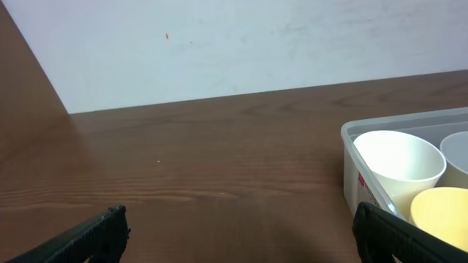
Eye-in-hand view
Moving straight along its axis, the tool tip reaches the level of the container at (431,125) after 16.6 cm.
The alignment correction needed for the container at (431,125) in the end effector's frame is 21.6 cm to the right and 3.5 cm down.
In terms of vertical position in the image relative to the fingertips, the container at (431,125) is further up.
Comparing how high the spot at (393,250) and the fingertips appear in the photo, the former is lower.
